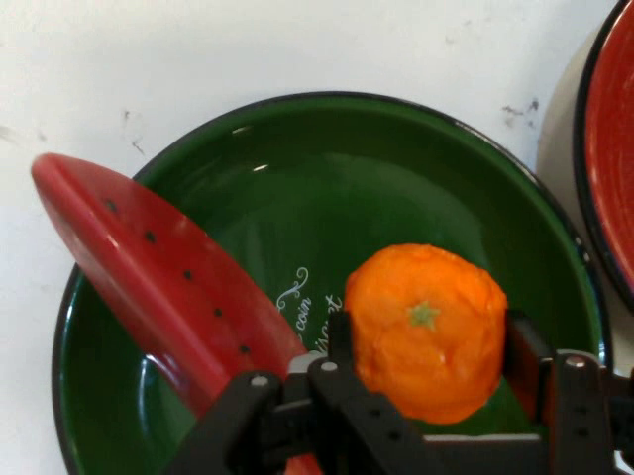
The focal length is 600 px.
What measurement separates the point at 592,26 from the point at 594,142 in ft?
0.275

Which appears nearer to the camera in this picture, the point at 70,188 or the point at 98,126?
the point at 70,188

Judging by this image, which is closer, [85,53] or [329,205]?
[329,205]

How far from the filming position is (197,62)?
31.5 cm

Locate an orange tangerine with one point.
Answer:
[429,331]

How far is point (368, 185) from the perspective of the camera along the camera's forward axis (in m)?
0.279

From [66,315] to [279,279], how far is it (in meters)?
0.092

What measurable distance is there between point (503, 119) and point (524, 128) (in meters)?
0.010

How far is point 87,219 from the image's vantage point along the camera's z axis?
0.196 meters

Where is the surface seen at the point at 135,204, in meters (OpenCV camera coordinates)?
(-0.065, -0.012, 0.215)

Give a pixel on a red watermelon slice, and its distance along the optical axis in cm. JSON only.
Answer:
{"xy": [168, 287], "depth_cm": 18.8}

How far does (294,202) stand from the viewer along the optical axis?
28.3 cm

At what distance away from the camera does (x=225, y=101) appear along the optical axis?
0.307m

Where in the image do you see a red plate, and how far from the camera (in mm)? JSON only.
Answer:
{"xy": [614, 138], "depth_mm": 256}

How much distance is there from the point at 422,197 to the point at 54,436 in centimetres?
19.8

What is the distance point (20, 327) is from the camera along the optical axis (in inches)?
11.35

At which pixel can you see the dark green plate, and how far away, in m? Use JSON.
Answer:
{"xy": [297, 198], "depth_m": 0.283}

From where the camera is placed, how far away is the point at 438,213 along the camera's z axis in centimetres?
27.1

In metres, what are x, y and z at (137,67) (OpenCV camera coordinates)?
(-0.095, -0.089, 0.319)

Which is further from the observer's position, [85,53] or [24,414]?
[85,53]

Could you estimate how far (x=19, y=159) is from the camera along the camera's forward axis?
31.3 centimetres
